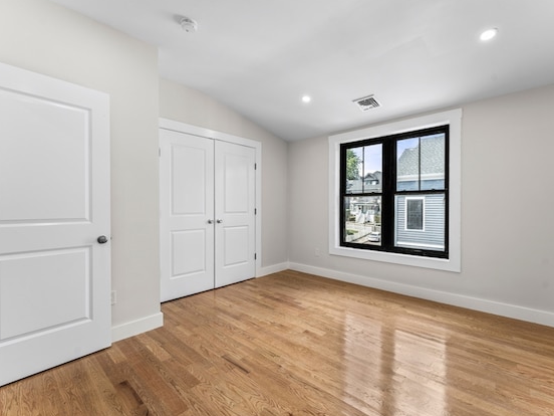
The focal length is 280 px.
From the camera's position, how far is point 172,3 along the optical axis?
213 centimetres

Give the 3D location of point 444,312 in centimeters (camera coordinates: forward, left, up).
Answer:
(289, -181, -112)

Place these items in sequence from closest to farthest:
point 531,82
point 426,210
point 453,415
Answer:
point 453,415, point 531,82, point 426,210

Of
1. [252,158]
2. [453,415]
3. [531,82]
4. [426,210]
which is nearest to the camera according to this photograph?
[453,415]

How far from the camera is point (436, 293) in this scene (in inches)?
126

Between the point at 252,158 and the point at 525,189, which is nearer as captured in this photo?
the point at 525,189

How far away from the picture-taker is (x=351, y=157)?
4.27 meters

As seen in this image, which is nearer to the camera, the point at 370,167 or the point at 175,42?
the point at 175,42

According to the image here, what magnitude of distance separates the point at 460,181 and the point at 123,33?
369 cm

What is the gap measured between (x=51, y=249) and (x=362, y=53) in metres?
2.99

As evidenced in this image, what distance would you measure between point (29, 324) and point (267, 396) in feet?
5.55

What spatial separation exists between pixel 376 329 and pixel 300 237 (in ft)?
7.79

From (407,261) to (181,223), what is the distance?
9.59 feet

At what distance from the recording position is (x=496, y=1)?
1.80m

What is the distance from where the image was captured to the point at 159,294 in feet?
8.97

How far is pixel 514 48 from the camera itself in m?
2.16

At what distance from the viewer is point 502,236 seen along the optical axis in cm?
276

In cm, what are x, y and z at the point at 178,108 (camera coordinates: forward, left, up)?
(342, 120, 122)

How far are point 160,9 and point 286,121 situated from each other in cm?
221

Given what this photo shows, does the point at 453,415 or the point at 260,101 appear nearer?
the point at 453,415

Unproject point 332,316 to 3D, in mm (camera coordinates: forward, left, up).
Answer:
(2855, -589, -1128)

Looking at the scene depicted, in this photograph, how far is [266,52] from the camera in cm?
267

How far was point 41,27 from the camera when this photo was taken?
2095 millimetres
